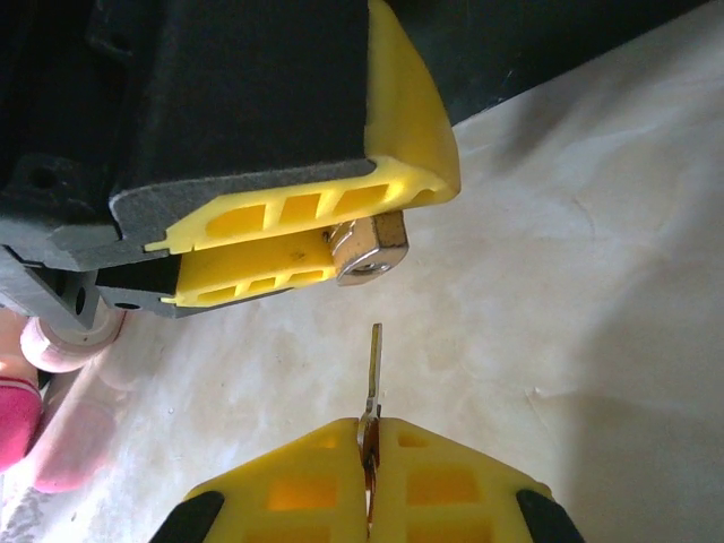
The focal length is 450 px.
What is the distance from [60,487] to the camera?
0.30m

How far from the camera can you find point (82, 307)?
9.9 centimetres

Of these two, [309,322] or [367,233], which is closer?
[367,233]

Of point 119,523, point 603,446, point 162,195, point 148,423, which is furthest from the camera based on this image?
point 148,423

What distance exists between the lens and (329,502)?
2.80 inches

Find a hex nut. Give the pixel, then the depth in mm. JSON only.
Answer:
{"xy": [373, 249], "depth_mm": 94}

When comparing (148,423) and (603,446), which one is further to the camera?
(148,423)

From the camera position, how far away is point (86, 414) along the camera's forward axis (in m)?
0.33

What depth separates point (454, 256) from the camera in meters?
0.13

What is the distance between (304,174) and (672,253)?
74mm

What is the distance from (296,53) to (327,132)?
14 millimetres

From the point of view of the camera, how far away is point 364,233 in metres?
0.10

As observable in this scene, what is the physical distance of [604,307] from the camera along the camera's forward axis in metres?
0.09

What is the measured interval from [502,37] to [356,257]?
8.1 cm

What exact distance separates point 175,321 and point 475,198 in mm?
212

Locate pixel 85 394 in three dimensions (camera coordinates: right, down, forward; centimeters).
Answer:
(-22.1, 9.4, 35.2)

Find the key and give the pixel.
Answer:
[375,364]

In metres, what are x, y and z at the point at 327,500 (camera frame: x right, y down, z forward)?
(-0.006, 0.036, 0.071)

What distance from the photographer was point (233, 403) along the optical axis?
0.18 meters
